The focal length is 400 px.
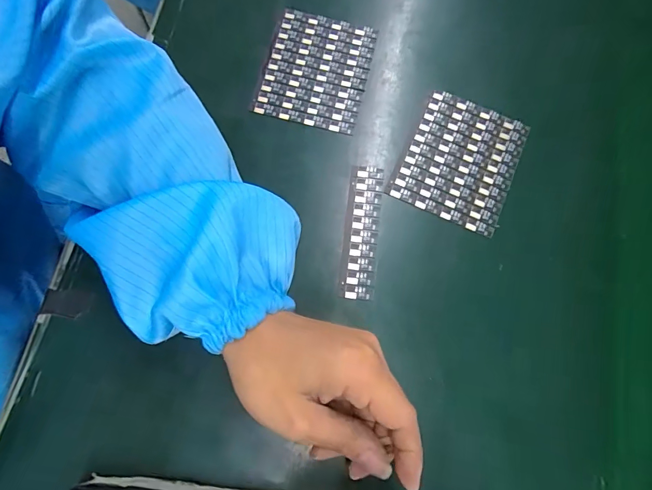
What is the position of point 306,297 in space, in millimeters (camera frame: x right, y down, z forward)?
(-14, 35, 272)

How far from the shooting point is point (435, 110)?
0.309 m

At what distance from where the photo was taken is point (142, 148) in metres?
0.229

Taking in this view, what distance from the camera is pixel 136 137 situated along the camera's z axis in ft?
0.749

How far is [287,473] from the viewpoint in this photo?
0.253 meters

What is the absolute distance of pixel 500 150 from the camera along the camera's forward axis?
304mm

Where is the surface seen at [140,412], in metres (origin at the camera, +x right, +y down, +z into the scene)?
(-0.119, 0.108, 0.257)

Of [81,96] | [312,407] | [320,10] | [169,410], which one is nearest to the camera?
[312,407]

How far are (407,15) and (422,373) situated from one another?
0.921ft

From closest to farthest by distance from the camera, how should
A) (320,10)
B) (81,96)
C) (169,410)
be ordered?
(81,96), (169,410), (320,10)

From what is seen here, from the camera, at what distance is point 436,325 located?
273mm

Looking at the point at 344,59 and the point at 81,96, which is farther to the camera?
the point at 344,59

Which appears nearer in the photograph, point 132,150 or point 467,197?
point 132,150

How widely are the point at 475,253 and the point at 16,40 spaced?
0.964 ft

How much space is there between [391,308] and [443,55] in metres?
0.218

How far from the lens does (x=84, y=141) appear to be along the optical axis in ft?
0.757

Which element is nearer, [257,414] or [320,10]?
[257,414]

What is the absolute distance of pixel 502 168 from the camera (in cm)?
30.1

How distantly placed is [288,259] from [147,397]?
13.0 cm

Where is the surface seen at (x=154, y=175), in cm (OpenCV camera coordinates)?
(-9.8, -4.0, 23.0)

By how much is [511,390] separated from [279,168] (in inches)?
8.85

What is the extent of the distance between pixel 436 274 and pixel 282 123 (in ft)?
0.533

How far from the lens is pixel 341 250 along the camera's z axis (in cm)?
28.4
